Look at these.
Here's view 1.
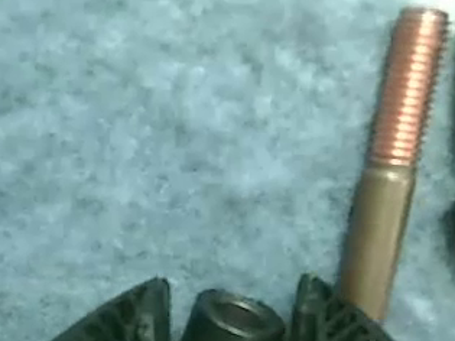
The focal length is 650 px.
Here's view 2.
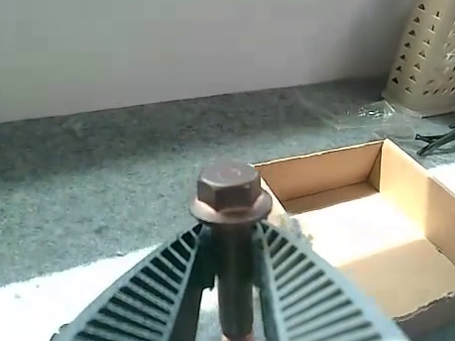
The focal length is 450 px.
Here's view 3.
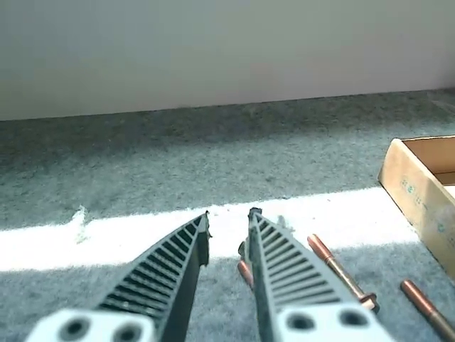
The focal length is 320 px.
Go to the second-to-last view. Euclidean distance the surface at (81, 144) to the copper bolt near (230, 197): 0.397 meters
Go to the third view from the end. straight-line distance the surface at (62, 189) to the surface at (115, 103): 0.020 meters
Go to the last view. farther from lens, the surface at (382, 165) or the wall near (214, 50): the wall near (214, 50)
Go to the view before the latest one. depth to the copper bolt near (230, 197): 0.109 meters
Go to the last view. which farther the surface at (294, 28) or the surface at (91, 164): the surface at (294, 28)
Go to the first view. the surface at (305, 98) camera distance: 0.119 meters
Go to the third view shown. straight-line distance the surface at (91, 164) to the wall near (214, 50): 0.210 meters
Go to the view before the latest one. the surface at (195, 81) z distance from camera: 0.595 meters
